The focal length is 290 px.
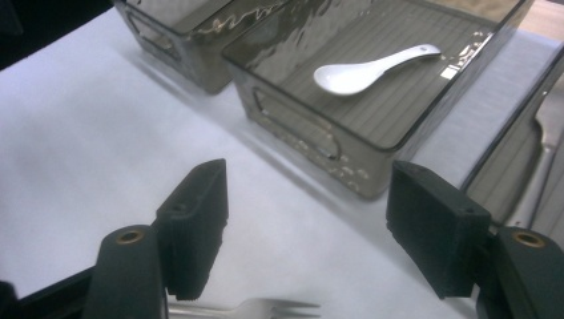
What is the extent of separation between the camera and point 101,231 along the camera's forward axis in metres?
0.243

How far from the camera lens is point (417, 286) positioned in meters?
0.191

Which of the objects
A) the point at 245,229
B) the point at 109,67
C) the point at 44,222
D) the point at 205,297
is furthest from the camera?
the point at 109,67

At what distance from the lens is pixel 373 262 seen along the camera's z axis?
20.2cm

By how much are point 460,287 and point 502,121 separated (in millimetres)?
235

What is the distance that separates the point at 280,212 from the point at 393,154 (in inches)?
4.09

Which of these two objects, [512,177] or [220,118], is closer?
[512,177]

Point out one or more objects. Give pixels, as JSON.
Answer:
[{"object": "tines", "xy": [280, 307]}]

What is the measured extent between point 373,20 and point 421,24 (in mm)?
52

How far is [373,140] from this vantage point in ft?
0.822

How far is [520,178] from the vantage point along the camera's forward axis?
0.217m

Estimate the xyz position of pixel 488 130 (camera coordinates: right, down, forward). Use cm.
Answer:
(17.5, -2.4, 24.2)

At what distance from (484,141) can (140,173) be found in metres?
0.303

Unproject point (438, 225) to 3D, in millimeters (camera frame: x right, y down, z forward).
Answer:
(40, 17, 73)

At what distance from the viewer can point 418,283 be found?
192 millimetres

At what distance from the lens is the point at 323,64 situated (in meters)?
0.308

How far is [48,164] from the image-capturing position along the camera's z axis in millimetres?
290

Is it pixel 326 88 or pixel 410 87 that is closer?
pixel 326 88
